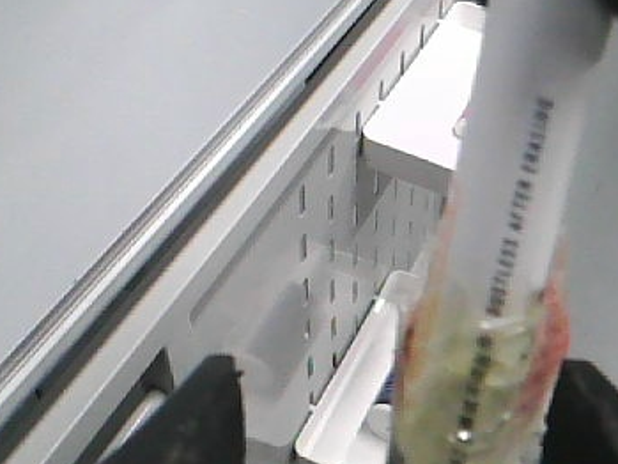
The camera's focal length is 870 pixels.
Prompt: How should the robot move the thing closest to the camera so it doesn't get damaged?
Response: Grip gently and avoid bumping the shelves.

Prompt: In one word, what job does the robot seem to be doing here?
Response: Tidying

Prompt: Tell me which of the spot at (526, 170) and the surface at (117, 307) is more distant from the lens.
Response: The surface at (117, 307)

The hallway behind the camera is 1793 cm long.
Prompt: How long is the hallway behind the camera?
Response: 1793 cm

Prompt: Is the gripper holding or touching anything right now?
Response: It seems to be holding a white object with printed lettering and a colourful, shiny part.

